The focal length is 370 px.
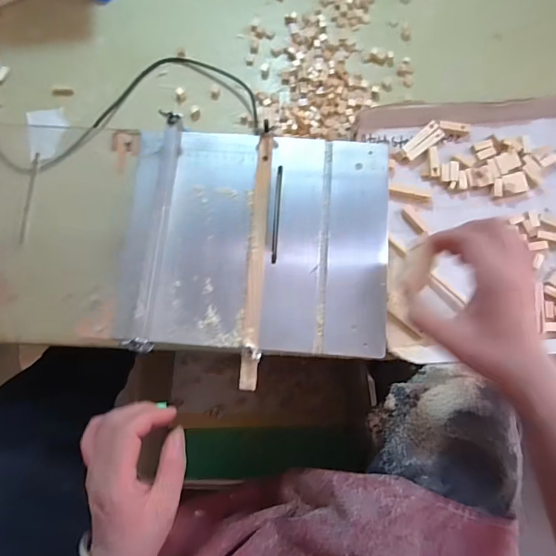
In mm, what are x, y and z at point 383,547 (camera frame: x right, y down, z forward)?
(93, 237, 316)

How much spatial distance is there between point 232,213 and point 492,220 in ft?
0.77

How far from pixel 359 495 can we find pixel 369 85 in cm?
49.9

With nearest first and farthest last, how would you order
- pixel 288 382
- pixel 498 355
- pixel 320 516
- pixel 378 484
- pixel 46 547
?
pixel 498 355
pixel 378 484
pixel 320 516
pixel 46 547
pixel 288 382

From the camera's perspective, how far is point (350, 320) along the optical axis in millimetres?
364

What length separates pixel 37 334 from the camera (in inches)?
17.13

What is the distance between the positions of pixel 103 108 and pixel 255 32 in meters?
0.23

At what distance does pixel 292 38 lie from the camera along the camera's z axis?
0.54 m

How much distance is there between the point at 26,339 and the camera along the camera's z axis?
441 mm

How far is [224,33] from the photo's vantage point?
0.54 meters

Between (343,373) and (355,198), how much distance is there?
15.49 inches

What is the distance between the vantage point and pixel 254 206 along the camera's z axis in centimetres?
38.8

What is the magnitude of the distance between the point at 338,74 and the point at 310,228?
262 millimetres

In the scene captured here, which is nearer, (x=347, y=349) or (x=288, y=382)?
(x=347, y=349)

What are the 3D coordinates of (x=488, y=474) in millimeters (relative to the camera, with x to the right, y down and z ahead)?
(181, 170, 315)

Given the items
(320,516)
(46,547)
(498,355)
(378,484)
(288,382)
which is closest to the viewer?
(498,355)

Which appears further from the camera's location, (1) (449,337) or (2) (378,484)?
(2) (378,484)

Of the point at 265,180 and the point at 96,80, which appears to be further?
the point at 96,80

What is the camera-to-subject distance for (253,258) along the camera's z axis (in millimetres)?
374

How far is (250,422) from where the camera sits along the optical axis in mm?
690

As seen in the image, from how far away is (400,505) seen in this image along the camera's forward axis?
324mm

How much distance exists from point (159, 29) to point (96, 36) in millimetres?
89

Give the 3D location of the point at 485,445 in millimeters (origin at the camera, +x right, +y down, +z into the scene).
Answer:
(181, 146, 320)
